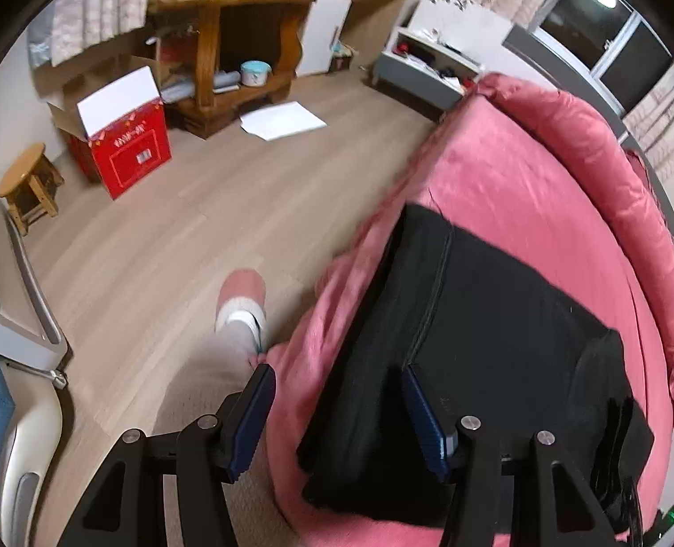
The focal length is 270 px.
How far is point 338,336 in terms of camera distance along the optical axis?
16.6 cm

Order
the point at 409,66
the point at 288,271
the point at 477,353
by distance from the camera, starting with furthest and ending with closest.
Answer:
the point at 409,66
the point at 288,271
the point at 477,353

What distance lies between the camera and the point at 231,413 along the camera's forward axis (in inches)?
2.88

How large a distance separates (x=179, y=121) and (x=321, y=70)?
2.588 ft

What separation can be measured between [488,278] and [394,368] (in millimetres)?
99

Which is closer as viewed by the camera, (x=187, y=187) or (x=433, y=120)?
(x=187, y=187)

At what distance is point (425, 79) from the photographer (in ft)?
3.780

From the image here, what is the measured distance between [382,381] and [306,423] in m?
0.048

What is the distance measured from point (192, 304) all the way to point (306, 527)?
58.3 cm

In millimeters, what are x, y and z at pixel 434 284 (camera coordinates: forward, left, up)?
(156, -59, -6)

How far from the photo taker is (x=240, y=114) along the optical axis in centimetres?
93.7

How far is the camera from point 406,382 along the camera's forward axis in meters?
0.103

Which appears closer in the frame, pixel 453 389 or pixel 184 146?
pixel 453 389

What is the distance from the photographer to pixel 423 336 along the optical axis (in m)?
0.138

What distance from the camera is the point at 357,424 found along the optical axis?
0.107 metres

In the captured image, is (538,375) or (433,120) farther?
(433,120)

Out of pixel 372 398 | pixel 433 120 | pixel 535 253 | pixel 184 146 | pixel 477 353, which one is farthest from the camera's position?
pixel 433 120

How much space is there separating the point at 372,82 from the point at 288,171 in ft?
3.614

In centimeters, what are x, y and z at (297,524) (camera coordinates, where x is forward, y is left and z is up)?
(9.1, 2.0, -12.3)

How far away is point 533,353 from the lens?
0.500 ft

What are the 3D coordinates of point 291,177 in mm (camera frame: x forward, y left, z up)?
(827, 144, 309)

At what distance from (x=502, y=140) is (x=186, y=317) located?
0.751 metres

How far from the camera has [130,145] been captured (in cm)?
55.9
